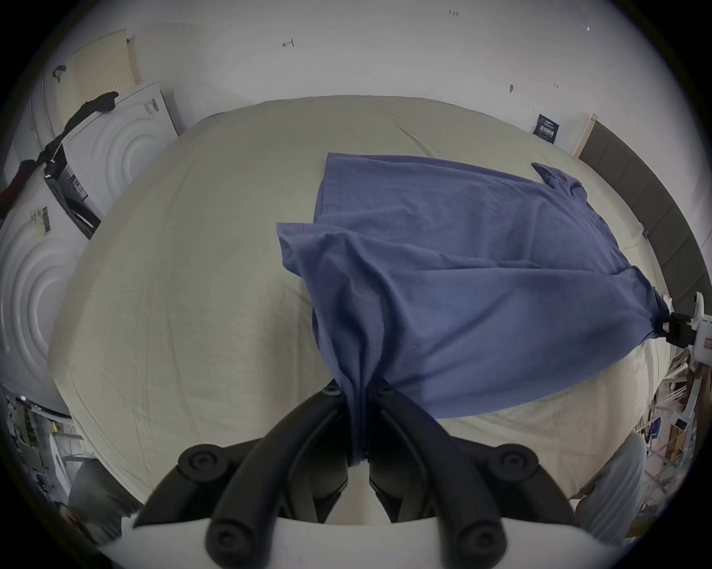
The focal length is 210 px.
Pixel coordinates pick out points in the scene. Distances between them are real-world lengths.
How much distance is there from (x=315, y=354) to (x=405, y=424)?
0.325ft

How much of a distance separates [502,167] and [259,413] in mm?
506

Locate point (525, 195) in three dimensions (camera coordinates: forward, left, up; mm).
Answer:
(236, -259, 138)

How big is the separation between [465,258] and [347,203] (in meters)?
0.13

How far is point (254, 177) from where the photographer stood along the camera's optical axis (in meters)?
0.26

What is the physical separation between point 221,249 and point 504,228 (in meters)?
0.33

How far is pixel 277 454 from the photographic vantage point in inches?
1.82

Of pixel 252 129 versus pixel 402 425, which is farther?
pixel 252 129

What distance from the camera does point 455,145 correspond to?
1.067 ft

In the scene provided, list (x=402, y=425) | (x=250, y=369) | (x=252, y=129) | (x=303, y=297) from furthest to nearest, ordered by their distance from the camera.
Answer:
(x=252, y=129) > (x=303, y=297) > (x=250, y=369) > (x=402, y=425)

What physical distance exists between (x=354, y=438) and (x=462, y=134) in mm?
575

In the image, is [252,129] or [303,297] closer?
[303,297]

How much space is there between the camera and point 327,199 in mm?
222

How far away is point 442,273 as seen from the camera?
169mm

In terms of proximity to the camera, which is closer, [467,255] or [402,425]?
[402,425]

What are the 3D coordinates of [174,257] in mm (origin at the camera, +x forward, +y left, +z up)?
(196, 224, 35)

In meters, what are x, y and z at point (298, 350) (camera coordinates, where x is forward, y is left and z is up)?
(0.152, 0.044, -0.050)

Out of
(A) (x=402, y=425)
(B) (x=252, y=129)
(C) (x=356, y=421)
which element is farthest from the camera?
(B) (x=252, y=129)

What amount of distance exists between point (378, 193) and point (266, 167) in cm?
18.6

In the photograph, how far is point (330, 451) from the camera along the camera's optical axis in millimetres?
66

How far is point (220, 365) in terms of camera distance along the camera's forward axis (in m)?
0.14

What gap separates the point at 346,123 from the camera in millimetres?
362

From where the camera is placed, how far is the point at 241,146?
0.33 metres
